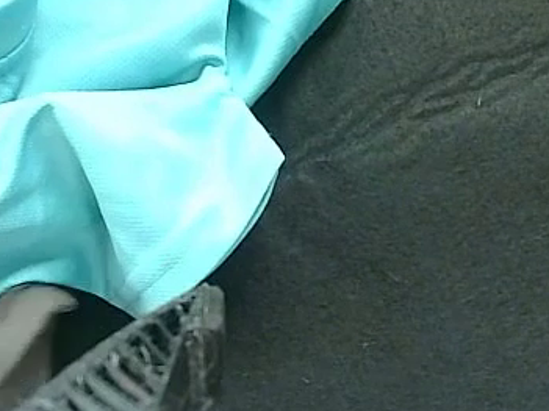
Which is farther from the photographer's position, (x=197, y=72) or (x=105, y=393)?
(x=197, y=72)

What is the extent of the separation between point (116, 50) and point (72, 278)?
0.251 ft

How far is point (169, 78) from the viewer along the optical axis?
9.46 inches

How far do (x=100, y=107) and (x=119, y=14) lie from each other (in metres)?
0.048

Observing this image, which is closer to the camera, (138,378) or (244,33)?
(138,378)

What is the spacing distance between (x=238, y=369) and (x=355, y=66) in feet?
0.418

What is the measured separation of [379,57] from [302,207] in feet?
0.225

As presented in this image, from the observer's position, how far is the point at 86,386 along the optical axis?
10.3 centimetres

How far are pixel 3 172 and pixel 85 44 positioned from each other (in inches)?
2.28

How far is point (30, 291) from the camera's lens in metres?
0.226

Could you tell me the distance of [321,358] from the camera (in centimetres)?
26.5

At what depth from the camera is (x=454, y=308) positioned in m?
0.267

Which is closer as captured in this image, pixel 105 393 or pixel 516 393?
pixel 105 393

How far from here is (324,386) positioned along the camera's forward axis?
0.264 m

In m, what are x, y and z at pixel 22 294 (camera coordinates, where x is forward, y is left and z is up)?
(0.226, 0.081, -0.029)

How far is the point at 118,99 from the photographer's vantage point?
0.716 ft

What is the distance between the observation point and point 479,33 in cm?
28.8

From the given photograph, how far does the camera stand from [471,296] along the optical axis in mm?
267

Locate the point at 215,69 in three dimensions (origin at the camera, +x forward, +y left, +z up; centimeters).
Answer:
(24.4, 2.1, 4.7)

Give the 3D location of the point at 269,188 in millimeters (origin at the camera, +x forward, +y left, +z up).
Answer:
(229, 2, 6)
